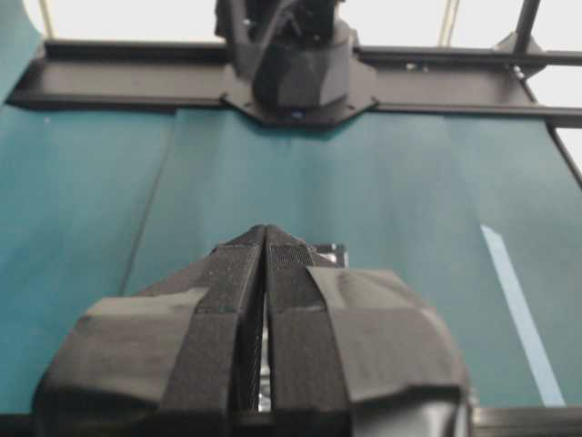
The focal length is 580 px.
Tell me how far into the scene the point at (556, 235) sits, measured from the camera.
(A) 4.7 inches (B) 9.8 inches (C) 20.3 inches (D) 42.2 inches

(C) 20.3 inches

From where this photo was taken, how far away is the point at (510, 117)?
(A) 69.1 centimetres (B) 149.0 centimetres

(A) 69.1 centimetres

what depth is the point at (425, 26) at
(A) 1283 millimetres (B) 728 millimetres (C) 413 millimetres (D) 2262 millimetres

(A) 1283 millimetres

